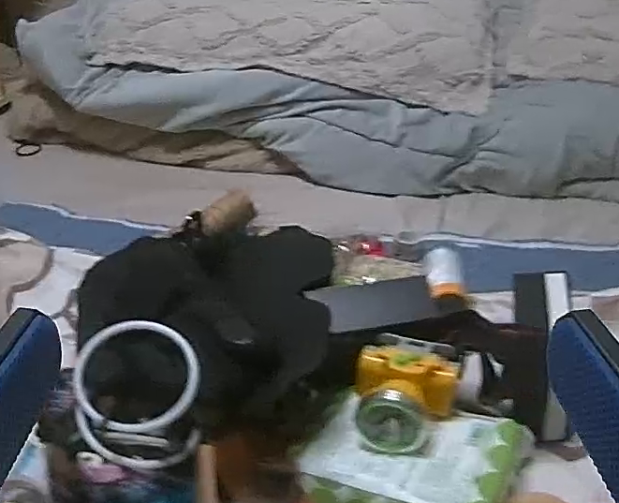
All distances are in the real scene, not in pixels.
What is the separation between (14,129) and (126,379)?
0.749 meters

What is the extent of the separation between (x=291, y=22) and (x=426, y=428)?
0.646 meters

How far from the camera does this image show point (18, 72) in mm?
1097

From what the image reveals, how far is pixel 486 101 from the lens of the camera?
73.3 centimetres

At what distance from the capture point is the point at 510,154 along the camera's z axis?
71.7 centimetres

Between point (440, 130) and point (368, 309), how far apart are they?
39.5 centimetres

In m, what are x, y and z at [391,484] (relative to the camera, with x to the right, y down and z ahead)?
(0.050, 0.147, 0.339)

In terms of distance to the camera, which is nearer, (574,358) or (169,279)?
(574,358)

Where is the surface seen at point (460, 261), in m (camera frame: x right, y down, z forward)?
(0.157, 0.014, 0.593)

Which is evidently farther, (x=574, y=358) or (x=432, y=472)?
(x=432, y=472)

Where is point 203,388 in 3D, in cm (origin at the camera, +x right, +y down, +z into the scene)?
(-6.2, 8.3, 33.8)

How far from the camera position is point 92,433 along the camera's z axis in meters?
0.318

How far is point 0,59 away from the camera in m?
1.014

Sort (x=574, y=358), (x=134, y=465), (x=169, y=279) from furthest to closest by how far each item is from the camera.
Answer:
1. (x=169, y=279)
2. (x=134, y=465)
3. (x=574, y=358)

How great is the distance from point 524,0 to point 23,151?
3.031 feet

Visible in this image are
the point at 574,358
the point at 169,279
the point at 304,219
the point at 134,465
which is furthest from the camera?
the point at 304,219

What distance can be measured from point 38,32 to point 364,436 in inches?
30.80

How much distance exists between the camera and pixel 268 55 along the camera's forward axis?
0.793 meters

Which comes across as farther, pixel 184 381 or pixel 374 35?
pixel 374 35

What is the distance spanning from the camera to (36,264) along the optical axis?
612 mm

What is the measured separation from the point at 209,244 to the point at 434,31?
48.0cm

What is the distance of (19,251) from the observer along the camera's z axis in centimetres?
62.9

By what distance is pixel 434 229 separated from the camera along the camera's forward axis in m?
0.687
